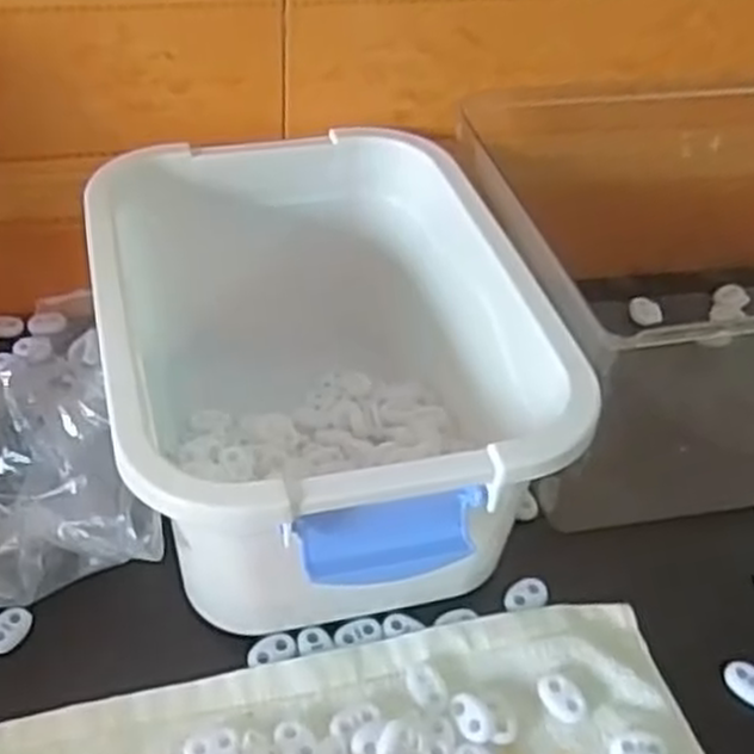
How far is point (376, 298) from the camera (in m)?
0.398
